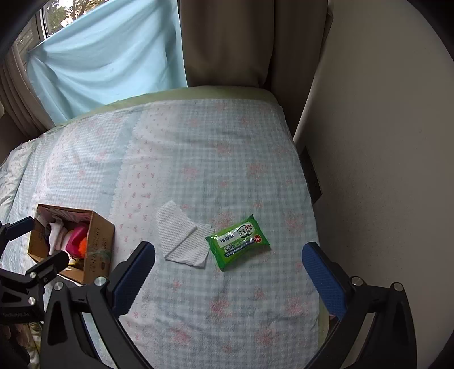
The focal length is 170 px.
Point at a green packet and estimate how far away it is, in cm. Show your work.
Location: (230, 242)
Edges: (213, 254), (260, 229)
Size in pixels = sqrt((260 - 213)**2 + (254 - 229)**2) = 53 px
True size ~ 11.1 cm
Depth = focal length * true size / size in pixels = 170 * 11.1 / 53 = 35.6 cm
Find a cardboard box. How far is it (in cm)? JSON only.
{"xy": [100, 237], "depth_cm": 31.7}
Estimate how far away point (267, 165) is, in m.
0.457
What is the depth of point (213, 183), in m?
0.434
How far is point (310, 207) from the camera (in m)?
0.384
